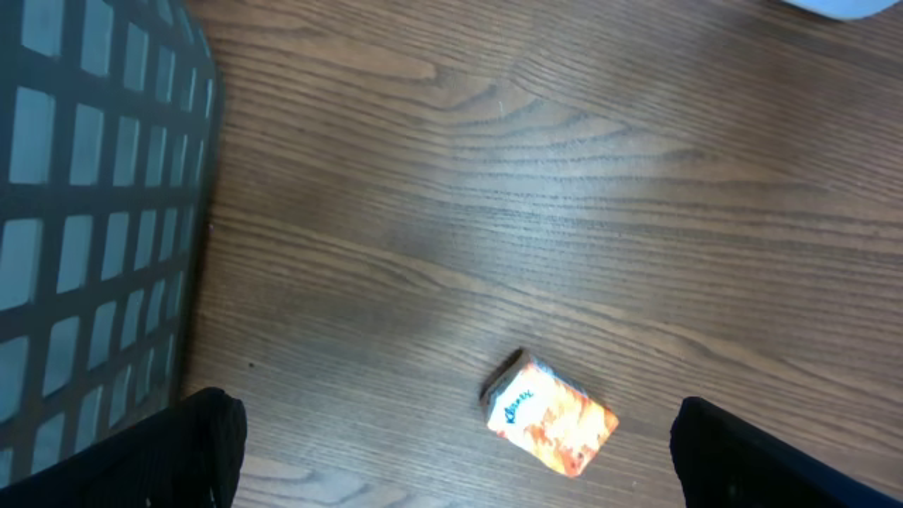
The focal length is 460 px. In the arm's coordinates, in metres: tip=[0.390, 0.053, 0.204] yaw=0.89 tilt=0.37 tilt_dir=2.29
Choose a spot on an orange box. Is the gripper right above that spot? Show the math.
Orange box: at (543, 414)
Spot straight below the gripper: (431, 277)
Gap right in the image ≈ 0.071 m
Gap up in the image ≈ -0.085 m
Image right, in the arm's axes = (cos(yaw), sin(yaw)) = (cos(0.89), sin(0.89)) = (0.629, 0.777)
Image up, in the arm's axes = (-sin(yaw), cos(yaw)) = (-0.777, 0.629)
Move = gap right × image right + gap up × image up = 0.071 × (0.629, 0.777) + (-0.085) × (-0.777, 0.629) = (0.111, 0.002) m
Target = tip + move = (0.390, 0.053) + (0.111, 0.002) = (0.501, 0.055) m
Distance to move = √(0.111² + 0.002²) = 0.111 m
Lined up (within 0.02 m)? 0.111 ≥ 0.02, so no
